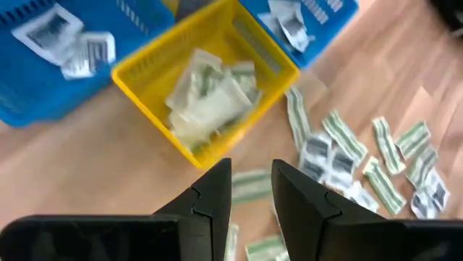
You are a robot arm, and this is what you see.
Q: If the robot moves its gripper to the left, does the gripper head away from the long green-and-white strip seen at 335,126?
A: yes
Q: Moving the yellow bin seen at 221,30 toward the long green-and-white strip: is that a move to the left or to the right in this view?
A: right
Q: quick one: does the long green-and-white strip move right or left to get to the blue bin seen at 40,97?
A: left
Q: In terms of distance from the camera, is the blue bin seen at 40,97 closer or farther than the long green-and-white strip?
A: closer
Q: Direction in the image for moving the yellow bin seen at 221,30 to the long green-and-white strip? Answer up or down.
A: down
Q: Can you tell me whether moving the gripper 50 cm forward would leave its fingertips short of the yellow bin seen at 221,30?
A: no
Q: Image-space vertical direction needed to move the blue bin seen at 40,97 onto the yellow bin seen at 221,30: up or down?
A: up
